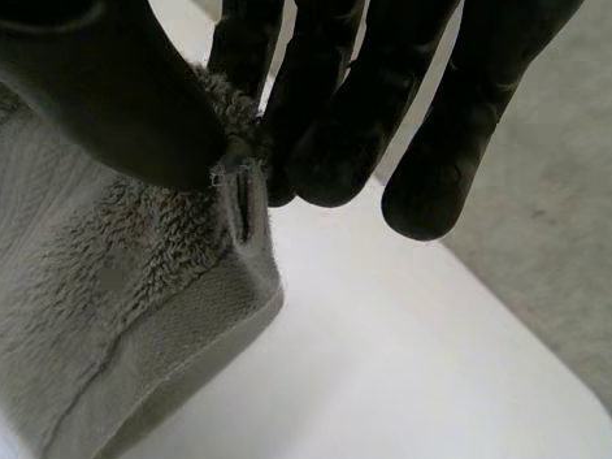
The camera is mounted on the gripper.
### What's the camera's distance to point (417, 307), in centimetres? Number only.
53.0

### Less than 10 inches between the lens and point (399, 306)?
no

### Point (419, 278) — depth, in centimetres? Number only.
57.3

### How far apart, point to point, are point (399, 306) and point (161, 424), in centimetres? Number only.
29.2

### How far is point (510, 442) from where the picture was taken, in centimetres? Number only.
45.7

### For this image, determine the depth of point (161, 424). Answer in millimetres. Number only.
278

